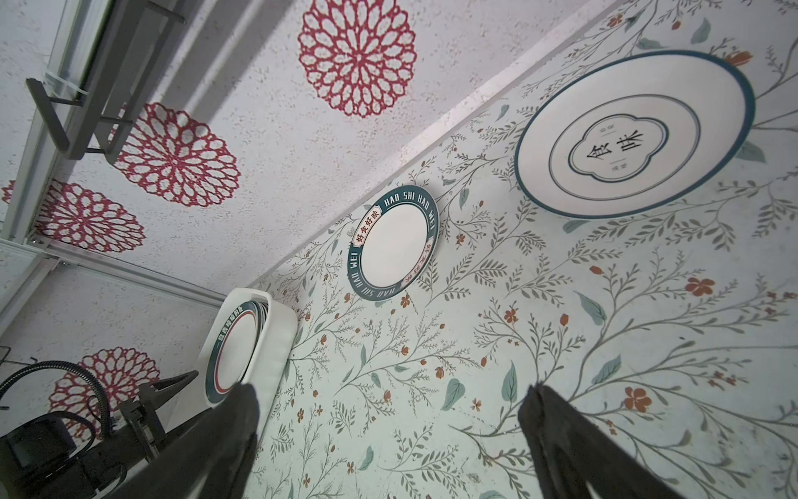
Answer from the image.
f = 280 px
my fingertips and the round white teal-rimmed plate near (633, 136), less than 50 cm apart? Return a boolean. True
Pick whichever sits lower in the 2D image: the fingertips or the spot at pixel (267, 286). The fingertips
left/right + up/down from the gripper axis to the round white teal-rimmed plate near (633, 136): Right 23.5 cm; up 5.2 cm
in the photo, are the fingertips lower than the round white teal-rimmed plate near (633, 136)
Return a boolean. True
